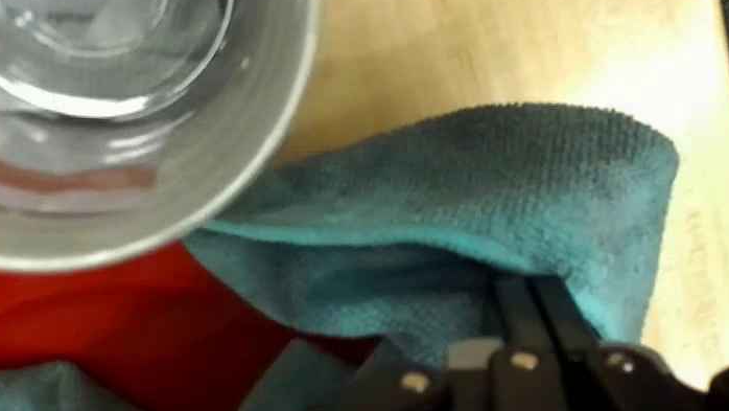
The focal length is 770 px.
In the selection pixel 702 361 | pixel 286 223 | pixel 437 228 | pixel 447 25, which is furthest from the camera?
pixel 702 361

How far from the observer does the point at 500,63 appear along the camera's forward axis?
0.882 feet

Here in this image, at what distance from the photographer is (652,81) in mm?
279

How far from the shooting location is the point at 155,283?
0.836 feet

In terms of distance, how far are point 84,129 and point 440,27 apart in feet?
0.41

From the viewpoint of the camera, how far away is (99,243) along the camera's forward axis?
0.482 ft

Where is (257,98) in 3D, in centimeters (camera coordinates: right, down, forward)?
(-2.1, -2.1, 15.4)

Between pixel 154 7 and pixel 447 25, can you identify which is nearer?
pixel 154 7

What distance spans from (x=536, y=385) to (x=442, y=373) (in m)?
0.01

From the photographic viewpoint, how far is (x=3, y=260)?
139 millimetres

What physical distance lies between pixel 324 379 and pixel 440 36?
0.12 metres

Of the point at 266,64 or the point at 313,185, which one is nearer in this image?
the point at 266,64

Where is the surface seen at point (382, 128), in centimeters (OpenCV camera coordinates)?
(0.6, -2.7, 26.9)

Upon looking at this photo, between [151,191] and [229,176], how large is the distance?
2.7 cm

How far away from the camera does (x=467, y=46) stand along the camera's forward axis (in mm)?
266

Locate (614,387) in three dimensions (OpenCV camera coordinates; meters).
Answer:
(0.039, 0.028, 0.117)

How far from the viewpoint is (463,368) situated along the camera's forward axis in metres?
0.13

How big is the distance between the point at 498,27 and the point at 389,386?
17.9 cm

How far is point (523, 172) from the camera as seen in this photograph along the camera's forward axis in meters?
0.17

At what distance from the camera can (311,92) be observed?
0.26 metres

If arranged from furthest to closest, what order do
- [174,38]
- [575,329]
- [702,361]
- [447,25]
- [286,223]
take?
1. [702,361]
2. [447,25]
3. [174,38]
4. [286,223]
5. [575,329]

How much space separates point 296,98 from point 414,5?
129 mm
